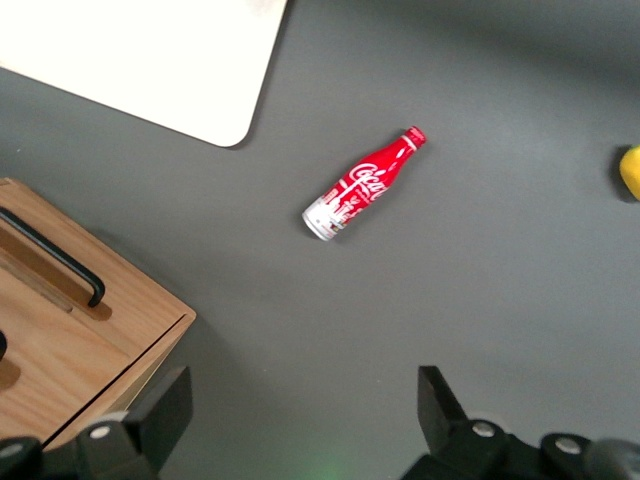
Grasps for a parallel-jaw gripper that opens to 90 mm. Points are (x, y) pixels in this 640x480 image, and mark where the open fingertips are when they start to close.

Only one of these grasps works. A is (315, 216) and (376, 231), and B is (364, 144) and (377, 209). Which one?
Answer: B

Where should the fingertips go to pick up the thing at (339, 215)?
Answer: [[347, 160], [382, 200]]

